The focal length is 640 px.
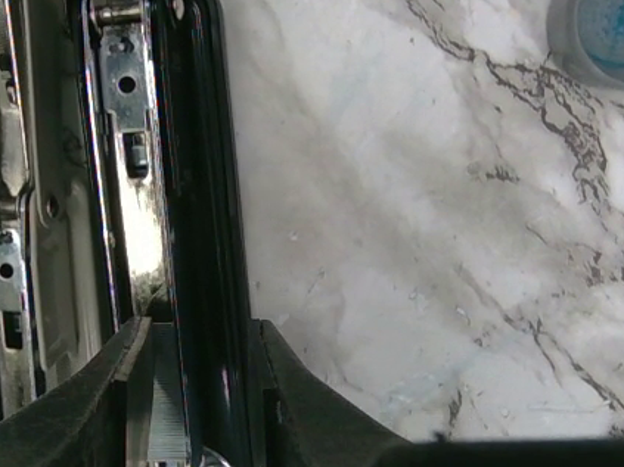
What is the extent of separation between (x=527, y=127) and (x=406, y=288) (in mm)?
49

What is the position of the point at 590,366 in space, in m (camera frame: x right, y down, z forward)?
(0.072, 0.035, 0.176)

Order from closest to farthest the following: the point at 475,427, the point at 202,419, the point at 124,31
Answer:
1. the point at 124,31
2. the point at 202,419
3. the point at 475,427

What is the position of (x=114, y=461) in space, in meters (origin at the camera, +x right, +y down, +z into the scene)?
(-0.028, 0.033, 0.088)

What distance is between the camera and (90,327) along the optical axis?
0.167 m

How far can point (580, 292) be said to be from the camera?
0.172 m

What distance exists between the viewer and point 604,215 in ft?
0.549

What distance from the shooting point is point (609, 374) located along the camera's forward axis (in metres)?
0.176

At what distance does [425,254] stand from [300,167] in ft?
0.130

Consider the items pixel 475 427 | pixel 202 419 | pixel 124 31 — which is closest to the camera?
pixel 124 31

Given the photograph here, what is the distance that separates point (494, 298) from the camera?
17.3 cm

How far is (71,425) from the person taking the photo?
0.080 meters

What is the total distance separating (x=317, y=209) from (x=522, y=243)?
2.06 inches

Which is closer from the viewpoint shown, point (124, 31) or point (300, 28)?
point (124, 31)

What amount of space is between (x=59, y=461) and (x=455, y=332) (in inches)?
5.03

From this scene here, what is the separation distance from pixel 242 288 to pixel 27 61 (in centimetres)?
7.7

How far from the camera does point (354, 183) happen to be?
168mm

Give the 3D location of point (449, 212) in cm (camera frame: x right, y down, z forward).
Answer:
(3.4, -0.5, 16.9)

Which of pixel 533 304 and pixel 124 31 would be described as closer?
pixel 124 31

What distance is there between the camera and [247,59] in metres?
0.163

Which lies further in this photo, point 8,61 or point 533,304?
point 533,304

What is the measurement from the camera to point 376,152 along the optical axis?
0.166 m

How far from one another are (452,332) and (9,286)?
115 millimetres
